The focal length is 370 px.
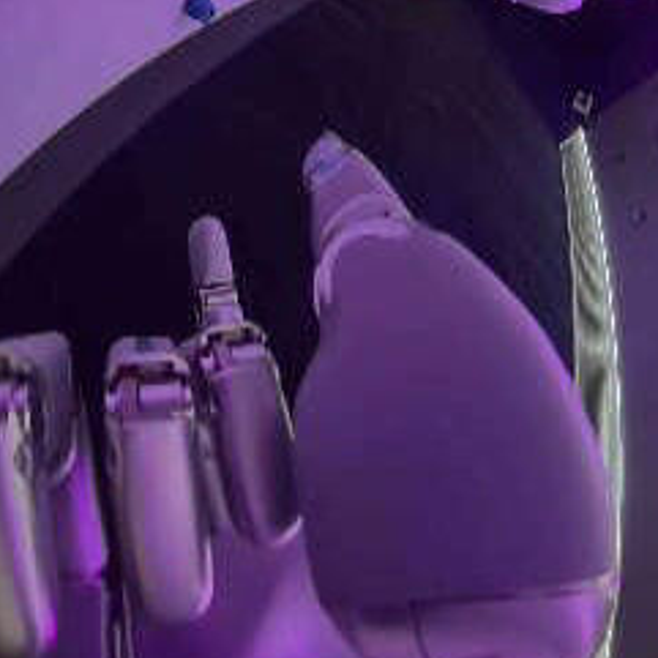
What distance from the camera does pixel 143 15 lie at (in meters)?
0.20

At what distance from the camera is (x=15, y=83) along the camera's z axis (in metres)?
0.13

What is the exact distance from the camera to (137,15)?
0.19m

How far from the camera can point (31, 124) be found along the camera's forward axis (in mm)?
163

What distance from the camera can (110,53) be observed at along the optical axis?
19.3cm

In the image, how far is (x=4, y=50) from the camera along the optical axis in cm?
10.9

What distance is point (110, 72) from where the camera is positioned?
0.21m

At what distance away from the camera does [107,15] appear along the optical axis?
0.535 ft

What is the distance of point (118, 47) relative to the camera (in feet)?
0.64
